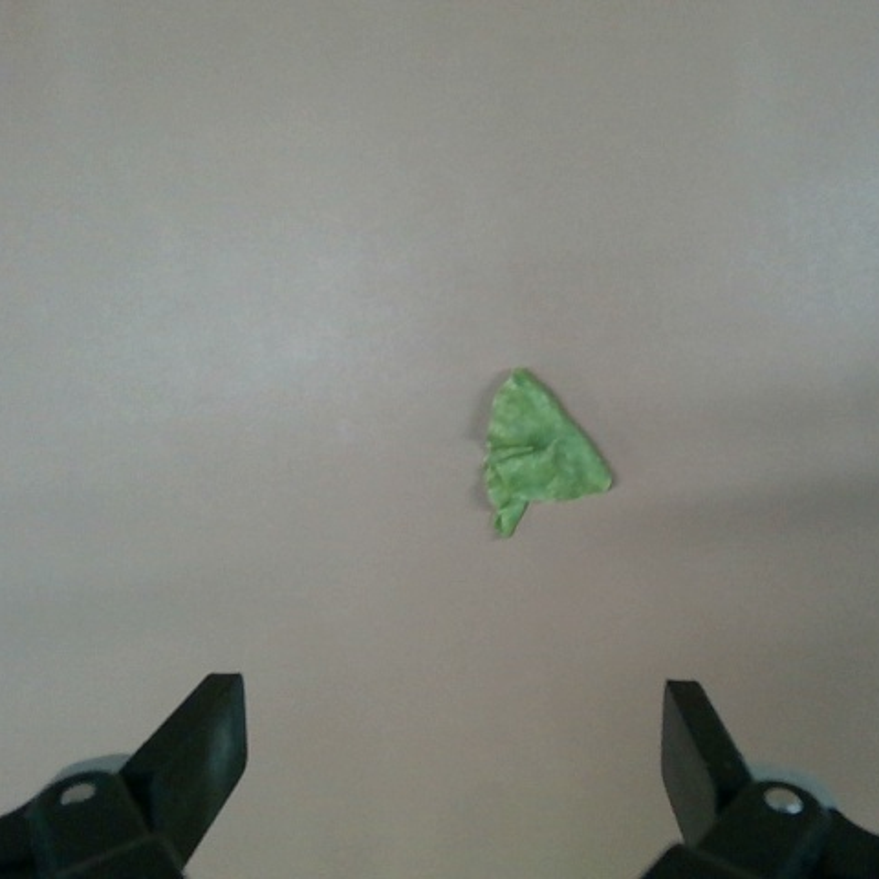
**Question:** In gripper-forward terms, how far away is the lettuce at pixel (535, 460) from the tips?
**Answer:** 39.0cm

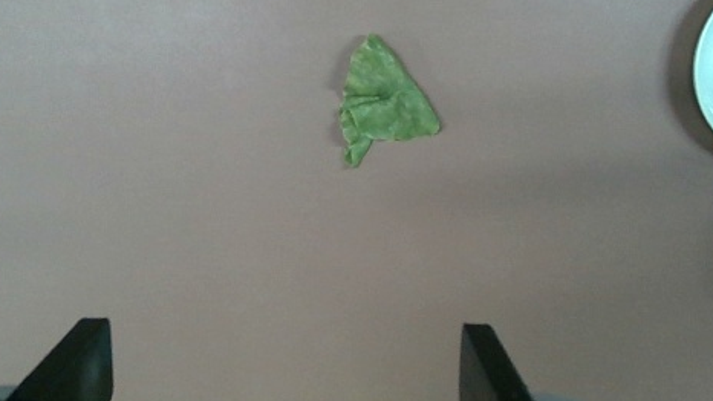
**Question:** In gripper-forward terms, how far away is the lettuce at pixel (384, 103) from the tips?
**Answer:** 42.8cm

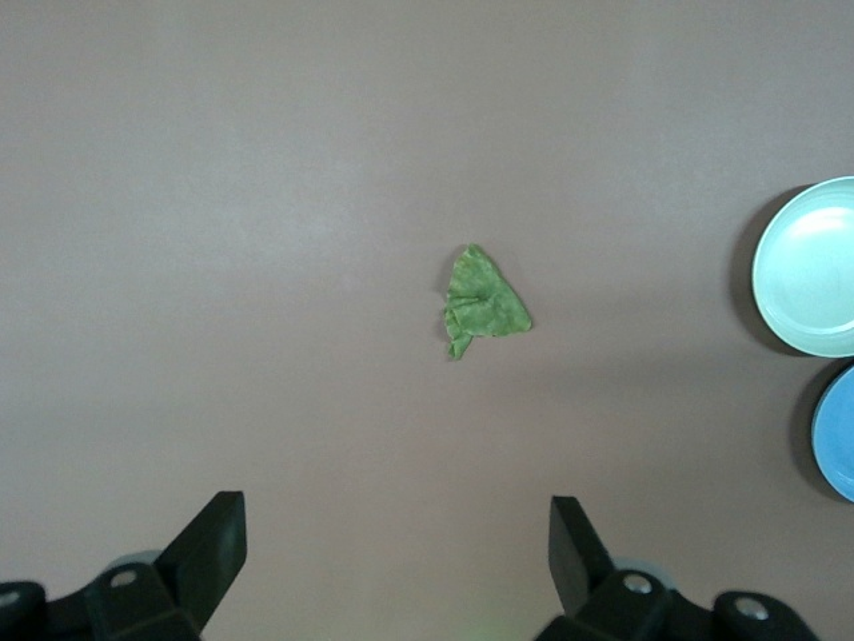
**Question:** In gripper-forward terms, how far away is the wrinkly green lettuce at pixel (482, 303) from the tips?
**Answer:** 42.9cm

